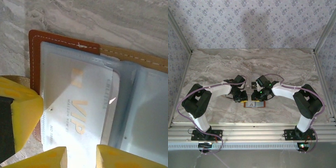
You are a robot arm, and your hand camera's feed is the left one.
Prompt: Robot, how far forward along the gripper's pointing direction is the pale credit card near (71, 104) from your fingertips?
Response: About 2.6 cm.

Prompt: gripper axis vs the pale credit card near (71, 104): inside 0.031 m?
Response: Yes.

